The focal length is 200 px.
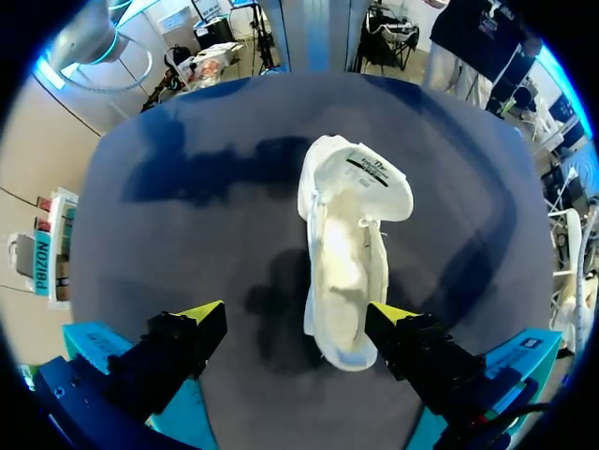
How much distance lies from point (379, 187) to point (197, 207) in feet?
0.95

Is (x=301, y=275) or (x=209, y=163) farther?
(x=209, y=163)

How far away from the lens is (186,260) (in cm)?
28.7

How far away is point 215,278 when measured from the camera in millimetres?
276

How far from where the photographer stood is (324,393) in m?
0.22

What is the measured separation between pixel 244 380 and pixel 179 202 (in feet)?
1.06

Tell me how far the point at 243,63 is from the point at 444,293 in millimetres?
2416

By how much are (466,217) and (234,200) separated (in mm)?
407

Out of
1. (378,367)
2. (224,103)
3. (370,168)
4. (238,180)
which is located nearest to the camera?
(370,168)

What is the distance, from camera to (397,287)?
250 mm

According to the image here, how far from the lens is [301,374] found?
0.23 metres

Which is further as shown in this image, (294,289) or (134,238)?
(134,238)

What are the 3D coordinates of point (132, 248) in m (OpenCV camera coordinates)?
(-0.342, 0.039, 0.303)

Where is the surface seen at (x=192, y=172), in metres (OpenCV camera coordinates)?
(-0.196, -0.108, 0.321)

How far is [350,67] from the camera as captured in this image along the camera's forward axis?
63.1 centimetres

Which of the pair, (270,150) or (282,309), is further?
(270,150)

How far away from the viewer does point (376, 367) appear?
0.23 m

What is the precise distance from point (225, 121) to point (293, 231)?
0.888 feet

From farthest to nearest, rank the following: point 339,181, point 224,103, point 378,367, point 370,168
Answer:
point 224,103 > point 378,367 > point 339,181 > point 370,168

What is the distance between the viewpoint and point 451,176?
10.92 inches

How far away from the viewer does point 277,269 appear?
0.27 meters

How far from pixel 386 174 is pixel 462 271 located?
280 millimetres

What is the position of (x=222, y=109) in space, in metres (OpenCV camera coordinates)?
(-0.164, -0.263, 0.352)
